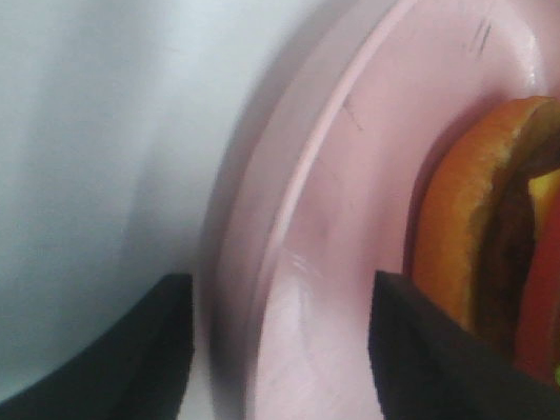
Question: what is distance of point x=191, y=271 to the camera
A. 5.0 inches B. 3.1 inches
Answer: A

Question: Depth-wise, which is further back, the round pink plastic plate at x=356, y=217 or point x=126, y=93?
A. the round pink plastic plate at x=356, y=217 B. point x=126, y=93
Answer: A

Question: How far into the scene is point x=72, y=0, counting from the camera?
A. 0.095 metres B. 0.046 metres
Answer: A

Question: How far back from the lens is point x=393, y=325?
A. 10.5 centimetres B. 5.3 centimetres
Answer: A

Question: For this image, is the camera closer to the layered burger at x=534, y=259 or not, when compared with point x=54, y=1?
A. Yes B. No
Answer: B

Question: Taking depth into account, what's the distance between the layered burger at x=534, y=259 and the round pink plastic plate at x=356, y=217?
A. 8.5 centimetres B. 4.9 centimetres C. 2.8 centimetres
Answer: B

